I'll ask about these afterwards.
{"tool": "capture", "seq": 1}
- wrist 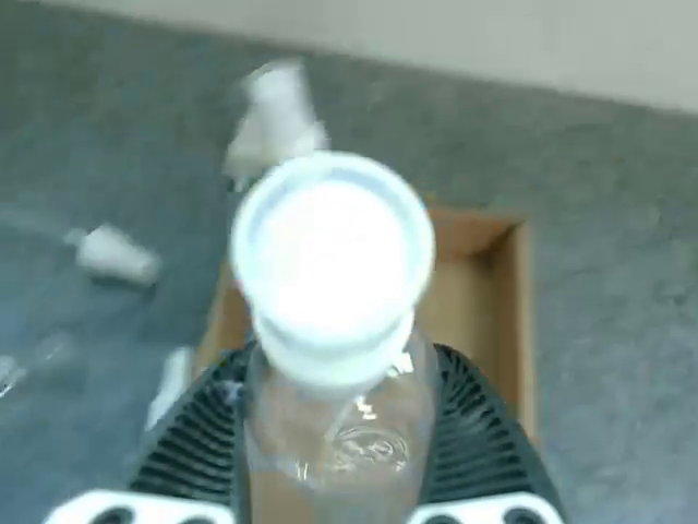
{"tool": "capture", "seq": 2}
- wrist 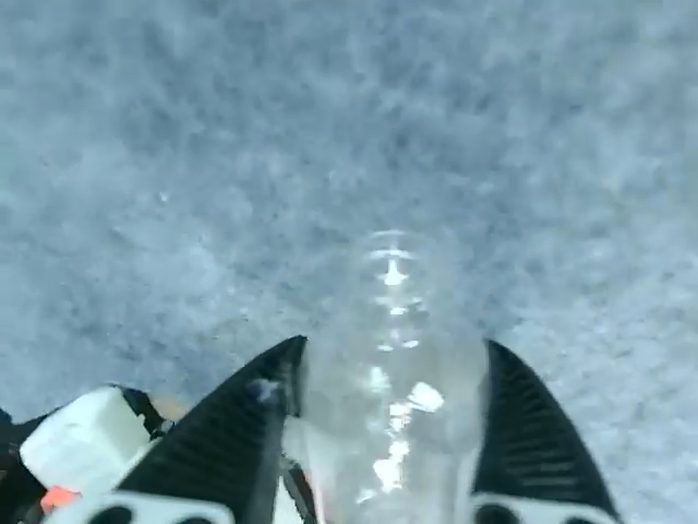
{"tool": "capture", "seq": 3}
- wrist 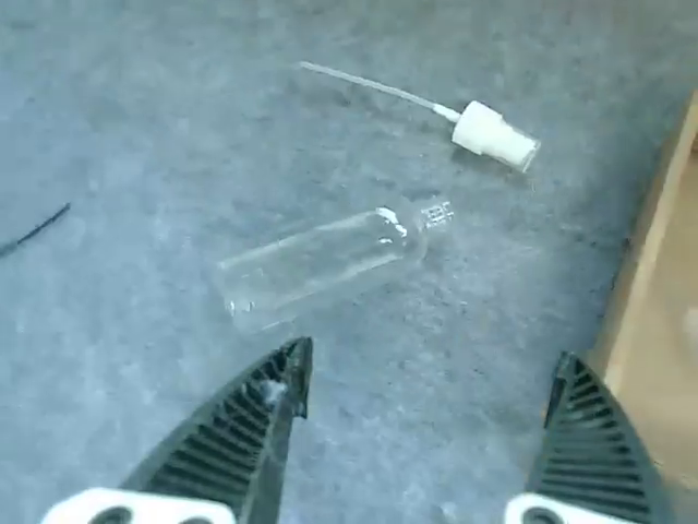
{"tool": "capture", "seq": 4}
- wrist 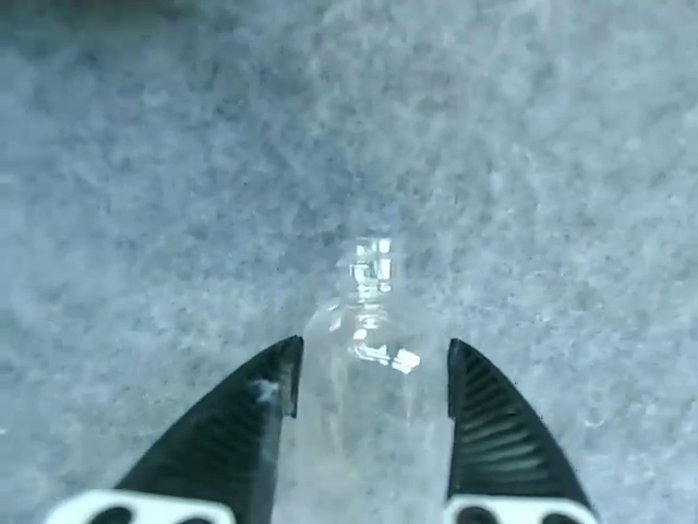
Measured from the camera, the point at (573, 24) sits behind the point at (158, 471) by 4.3 centimeters.
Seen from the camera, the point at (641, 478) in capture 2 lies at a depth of 13.4 centimeters.
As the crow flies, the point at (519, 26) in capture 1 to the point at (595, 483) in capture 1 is 27.2 centimeters.
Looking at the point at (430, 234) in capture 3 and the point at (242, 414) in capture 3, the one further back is the point at (430, 234) in capture 3.
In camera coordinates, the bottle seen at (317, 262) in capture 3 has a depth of 25.3 centimeters.
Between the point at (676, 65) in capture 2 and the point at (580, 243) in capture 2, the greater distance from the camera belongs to the point at (580, 243) in capture 2.
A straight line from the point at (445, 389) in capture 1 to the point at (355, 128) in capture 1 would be 26.3 centimeters long.
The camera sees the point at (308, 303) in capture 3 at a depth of 24.7 centimeters.
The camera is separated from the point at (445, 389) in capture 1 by 10.5 centimeters.
